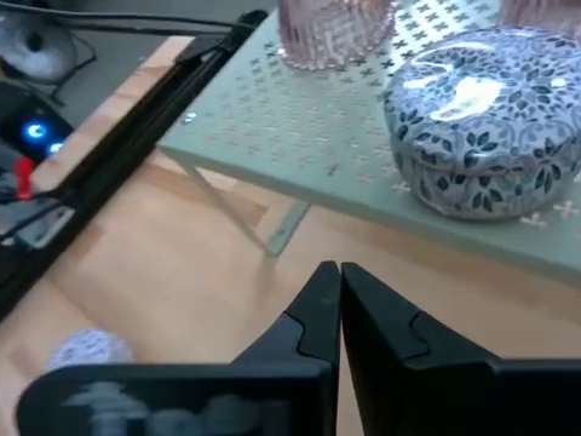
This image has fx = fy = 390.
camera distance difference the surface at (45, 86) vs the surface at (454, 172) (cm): 252.5
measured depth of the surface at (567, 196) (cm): 12.7
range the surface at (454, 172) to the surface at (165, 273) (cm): 30.7
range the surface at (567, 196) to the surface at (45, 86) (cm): 315.2
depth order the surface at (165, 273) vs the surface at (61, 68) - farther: surface at (61, 68)
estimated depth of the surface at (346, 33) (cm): 20.7
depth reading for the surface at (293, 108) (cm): 20.9
